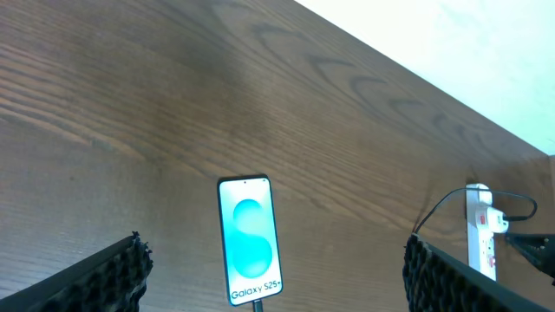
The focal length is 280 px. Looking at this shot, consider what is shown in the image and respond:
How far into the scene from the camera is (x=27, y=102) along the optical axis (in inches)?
11.63

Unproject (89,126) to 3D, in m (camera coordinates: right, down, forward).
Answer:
(-0.216, -0.033, 0.318)

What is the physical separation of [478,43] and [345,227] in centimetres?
42.7

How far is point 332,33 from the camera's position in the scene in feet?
1.739

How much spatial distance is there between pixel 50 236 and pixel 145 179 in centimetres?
10.3

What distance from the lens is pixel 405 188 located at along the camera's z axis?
539mm

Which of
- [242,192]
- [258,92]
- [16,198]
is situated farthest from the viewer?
[258,92]

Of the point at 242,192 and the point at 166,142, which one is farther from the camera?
the point at 242,192

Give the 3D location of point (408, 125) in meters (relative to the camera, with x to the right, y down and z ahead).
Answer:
(0.265, -0.064, 0.581)

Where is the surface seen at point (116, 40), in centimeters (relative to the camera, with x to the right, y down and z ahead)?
(-20.4, -14.5, 35.0)

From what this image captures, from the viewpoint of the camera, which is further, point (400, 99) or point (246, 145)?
point (400, 99)

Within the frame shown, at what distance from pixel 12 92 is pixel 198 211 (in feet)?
0.761

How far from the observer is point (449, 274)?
0.077m

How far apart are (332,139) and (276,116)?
0.359ft

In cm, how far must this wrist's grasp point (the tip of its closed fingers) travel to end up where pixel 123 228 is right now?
28.3

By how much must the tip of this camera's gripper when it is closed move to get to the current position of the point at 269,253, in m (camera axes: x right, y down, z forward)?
(-0.013, 0.097, 0.282)

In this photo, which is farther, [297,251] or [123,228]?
[297,251]

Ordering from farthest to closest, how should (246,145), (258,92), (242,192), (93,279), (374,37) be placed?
1. (374,37)
2. (258,92)
3. (246,145)
4. (242,192)
5. (93,279)

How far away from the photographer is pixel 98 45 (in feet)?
1.110

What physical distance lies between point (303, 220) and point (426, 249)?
33.9cm

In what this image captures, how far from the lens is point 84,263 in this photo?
0.241 feet

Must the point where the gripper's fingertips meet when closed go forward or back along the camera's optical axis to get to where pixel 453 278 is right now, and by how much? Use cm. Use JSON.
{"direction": "back", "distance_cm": 2.0}

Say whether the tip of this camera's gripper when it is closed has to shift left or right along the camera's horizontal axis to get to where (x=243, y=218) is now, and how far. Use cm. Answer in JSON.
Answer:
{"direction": "left", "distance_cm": 4.7}

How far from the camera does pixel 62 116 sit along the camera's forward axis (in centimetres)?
30.7

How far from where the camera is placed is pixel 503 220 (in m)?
0.569

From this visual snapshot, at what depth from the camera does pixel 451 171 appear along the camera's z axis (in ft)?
2.034

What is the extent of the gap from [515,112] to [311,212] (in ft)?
2.099
